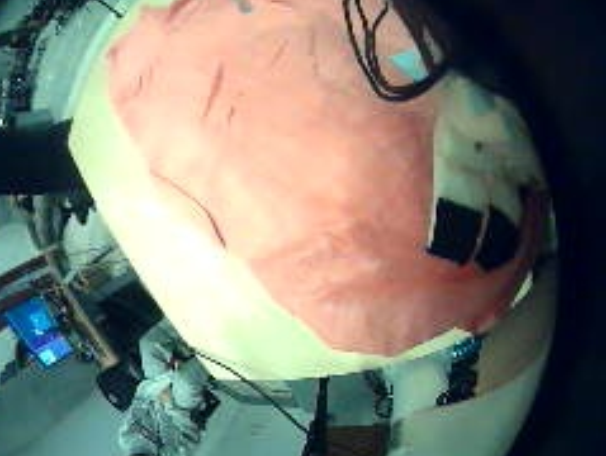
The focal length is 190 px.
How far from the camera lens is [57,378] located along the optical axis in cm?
31.8

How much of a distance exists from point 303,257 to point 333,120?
0.144 m

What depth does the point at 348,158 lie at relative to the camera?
7.37 inches

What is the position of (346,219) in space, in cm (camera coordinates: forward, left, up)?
(21.2, -4.5, 1.0)

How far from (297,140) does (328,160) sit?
0.034 m

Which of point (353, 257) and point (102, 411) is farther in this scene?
point (102, 411)

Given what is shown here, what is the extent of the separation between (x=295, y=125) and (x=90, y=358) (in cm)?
233.6

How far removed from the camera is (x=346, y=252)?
0.220 metres

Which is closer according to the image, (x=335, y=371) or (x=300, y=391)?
(x=335, y=371)

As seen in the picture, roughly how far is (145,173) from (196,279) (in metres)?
0.200

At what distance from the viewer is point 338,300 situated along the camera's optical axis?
216 millimetres

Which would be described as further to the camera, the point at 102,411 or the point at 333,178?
the point at 102,411

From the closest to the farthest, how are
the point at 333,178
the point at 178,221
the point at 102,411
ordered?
the point at 333,178
the point at 178,221
the point at 102,411

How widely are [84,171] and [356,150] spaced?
21.52 inches

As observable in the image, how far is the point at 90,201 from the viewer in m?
0.521

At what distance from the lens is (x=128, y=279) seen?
2.513ft

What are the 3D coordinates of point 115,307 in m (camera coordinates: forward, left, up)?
(1.097, 1.764, -0.733)

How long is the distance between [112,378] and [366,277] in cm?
185.8

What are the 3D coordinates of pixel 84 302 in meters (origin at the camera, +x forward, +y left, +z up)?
(0.467, 1.068, -0.340)

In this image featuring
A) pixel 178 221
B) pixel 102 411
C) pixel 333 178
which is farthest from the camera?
pixel 102 411

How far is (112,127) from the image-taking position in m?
0.216

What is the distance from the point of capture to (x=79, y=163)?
0.248 meters

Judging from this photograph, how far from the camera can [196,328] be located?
0.299m
